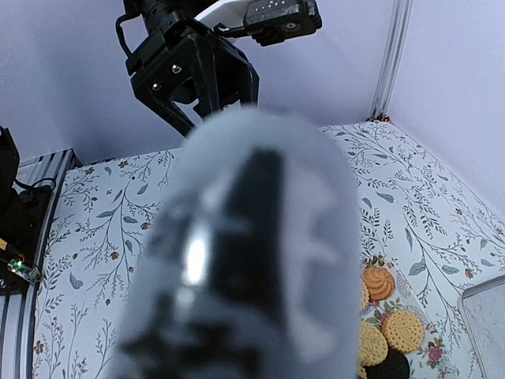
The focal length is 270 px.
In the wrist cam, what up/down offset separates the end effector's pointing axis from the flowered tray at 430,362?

down 15.4 cm

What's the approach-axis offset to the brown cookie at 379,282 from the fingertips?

12.5 cm

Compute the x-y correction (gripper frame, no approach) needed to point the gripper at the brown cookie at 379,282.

right 13.4 cm and down 11.2 cm

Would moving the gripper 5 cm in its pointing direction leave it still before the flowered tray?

no

